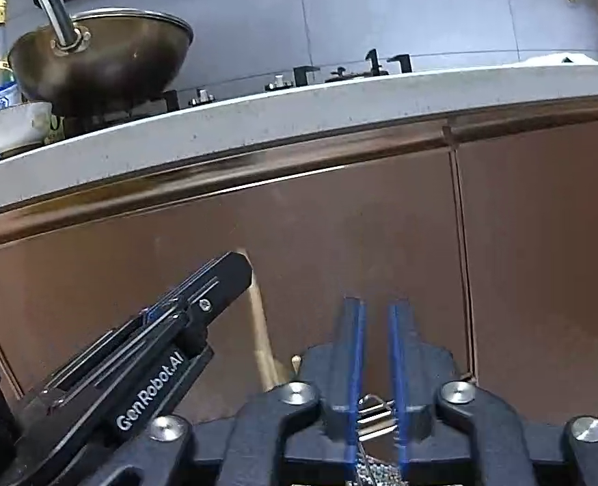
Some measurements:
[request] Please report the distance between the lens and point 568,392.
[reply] 56.0 cm
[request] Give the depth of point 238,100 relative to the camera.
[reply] 36.9 cm
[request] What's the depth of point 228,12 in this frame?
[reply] 85.6 cm
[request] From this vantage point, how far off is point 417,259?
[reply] 44.5 cm
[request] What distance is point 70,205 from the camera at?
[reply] 37.1 cm
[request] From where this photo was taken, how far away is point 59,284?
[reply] 38.9 cm
